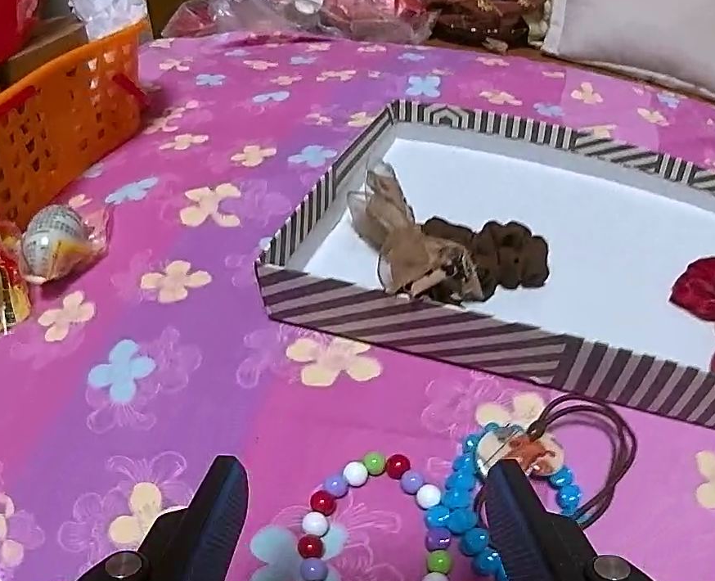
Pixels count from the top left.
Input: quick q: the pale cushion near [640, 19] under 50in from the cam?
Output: yes
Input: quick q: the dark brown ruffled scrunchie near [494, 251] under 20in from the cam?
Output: yes
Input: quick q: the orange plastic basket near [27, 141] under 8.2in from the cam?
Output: no
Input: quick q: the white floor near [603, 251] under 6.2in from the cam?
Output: no
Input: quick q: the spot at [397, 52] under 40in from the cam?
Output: yes
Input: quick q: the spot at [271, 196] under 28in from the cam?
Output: yes
